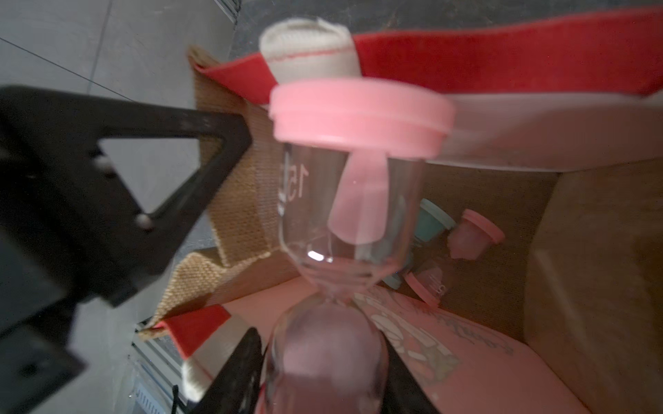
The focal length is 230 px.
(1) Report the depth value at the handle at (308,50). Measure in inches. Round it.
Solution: approximately 3 in
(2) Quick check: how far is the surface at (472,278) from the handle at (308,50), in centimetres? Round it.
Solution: approximately 28 cm
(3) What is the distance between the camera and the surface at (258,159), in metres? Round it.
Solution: approximately 0.14 m
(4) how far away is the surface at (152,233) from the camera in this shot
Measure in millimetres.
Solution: approximately 89 mm
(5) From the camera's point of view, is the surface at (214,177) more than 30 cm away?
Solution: no
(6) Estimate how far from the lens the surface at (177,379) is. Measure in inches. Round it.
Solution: approximately 18 in
